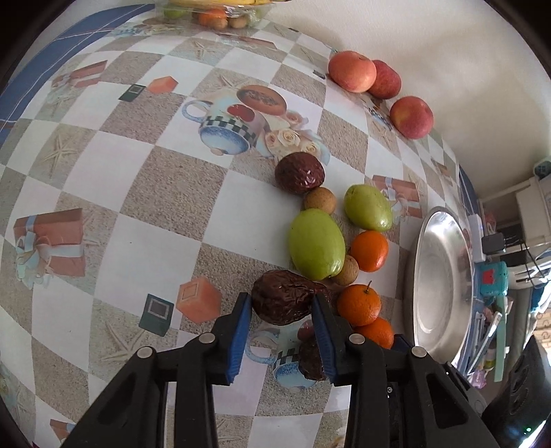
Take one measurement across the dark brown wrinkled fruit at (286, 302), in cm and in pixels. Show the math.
Real size ≈ 3.3 cm
Opposite edges: (277, 325), (298, 274)
Size in pixels = √((298 - 277)² + (325 - 274)²) = 55 px
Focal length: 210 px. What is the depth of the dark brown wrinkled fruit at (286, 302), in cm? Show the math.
Depth = focal length · real size / size in pixels = 210 · 3.3 / 55 = 12.6 cm
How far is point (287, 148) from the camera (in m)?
0.179
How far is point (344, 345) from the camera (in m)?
0.075
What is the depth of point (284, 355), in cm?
14.3
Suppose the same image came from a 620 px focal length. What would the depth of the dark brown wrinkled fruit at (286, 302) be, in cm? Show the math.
Depth = focal length · real size / size in pixels = 620 · 3.3 / 55 = 37.2 cm
